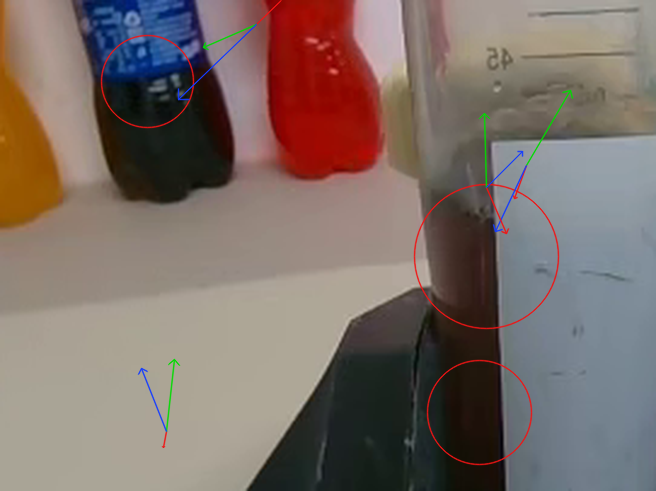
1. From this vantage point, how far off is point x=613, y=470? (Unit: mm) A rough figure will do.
Approx. 75 mm.
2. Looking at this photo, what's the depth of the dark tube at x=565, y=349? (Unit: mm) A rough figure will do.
Approx. 74 mm.
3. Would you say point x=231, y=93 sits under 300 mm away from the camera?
No.
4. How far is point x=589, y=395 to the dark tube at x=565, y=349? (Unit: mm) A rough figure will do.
Approx. 4 mm.
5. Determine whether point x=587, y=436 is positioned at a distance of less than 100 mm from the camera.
Yes.
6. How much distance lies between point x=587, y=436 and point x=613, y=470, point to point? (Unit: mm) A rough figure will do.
Approx. 4 mm.
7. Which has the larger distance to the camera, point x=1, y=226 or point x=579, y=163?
Point x=1, y=226.
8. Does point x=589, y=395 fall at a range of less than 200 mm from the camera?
Yes.
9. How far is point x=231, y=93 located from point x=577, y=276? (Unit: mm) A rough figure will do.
Approx. 483 mm.
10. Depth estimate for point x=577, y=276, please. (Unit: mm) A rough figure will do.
Approx. 73 mm.
